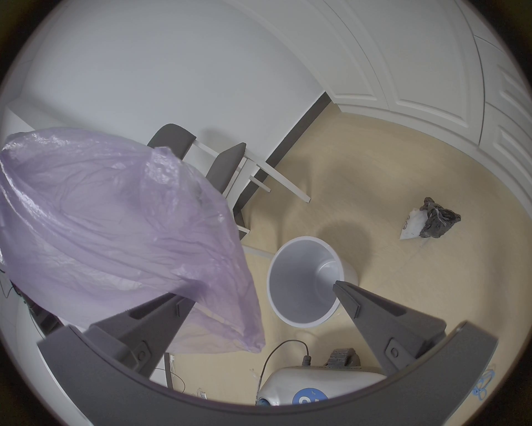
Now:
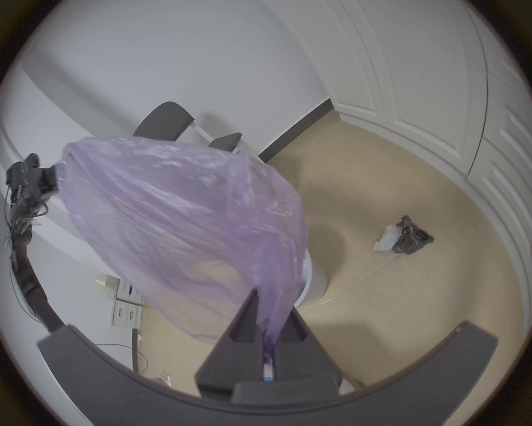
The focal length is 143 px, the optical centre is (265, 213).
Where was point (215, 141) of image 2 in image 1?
[220, 156]
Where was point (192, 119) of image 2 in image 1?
[194, 137]
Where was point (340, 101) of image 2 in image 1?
[337, 92]
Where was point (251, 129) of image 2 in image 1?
[253, 137]
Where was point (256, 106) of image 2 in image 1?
[254, 113]
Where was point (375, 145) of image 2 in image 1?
[382, 130]
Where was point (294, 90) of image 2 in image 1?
[288, 90]
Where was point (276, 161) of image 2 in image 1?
[285, 164]
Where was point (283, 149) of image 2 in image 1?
[288, 151]
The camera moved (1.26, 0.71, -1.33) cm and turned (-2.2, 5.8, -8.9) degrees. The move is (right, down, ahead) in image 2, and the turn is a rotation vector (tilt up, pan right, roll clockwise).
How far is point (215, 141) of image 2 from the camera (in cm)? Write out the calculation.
Same point in image 1: (220, 156)
Lens distortion: too large to triangulate
Estimated depth ≈ 62.5 cm
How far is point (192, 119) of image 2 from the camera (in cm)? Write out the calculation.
Same point in image 1: (194, 137)
Lens distortion: too large to triangulate
Estimated depth ≈ 62.9 cm
